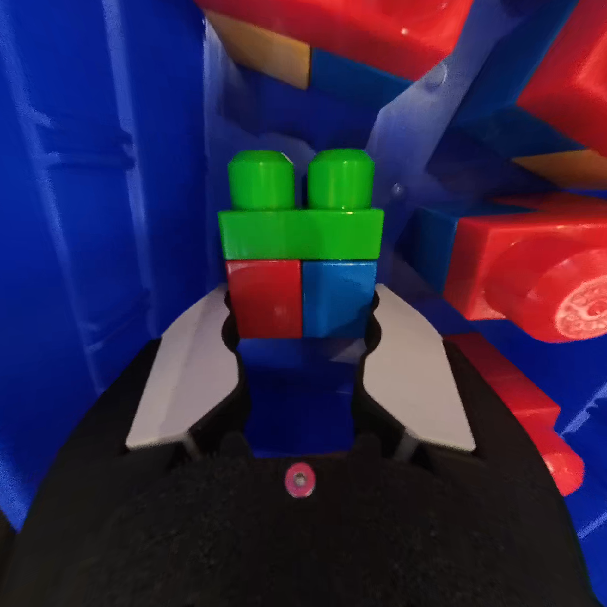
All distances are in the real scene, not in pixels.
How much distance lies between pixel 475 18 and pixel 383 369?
0.438 feet

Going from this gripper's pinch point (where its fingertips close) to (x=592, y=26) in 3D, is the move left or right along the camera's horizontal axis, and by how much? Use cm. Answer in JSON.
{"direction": "right", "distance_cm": 6.7}

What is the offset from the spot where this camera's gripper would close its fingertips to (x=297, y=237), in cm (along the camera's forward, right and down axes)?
(-4.7, -0.2, -1.6)

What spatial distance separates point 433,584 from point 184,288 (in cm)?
11.8

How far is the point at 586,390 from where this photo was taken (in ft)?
0.38

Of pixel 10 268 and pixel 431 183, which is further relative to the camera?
pixel 431 183

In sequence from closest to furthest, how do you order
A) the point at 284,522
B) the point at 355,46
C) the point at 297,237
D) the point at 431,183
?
the point at 284,522, the point at 355,46, the point at 297,237, the point at 431,183

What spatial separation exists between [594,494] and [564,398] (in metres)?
0.04

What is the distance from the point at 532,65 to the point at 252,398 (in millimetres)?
189

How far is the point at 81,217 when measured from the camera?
2.39 inches

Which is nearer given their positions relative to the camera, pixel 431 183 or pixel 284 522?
pixel 284 522

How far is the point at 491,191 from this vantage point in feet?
0.40

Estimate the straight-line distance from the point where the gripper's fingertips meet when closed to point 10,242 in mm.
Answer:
110

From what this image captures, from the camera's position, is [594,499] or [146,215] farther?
[594,499]

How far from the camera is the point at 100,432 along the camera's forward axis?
0.199 feet

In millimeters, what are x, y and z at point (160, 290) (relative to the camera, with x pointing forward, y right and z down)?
(98, -55, -5)

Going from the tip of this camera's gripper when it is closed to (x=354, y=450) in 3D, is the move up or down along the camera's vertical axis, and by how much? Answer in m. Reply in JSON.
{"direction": "down", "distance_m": 0.043}

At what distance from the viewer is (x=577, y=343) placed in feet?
0.40

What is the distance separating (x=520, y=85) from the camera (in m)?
0.08

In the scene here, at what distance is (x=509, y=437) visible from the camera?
6.0 centimetres

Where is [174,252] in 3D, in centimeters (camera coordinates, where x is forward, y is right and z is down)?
(10.2, -5.2, -2.0)

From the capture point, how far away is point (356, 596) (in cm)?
3.7

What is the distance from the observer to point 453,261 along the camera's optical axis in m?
0.10

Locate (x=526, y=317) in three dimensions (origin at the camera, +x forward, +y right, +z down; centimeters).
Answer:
(7.0, 6.1, 0.4)

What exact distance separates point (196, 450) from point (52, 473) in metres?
0.03

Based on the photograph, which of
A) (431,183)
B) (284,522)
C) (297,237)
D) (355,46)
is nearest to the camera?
(284,522)

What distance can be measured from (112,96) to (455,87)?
12.2 centimetres
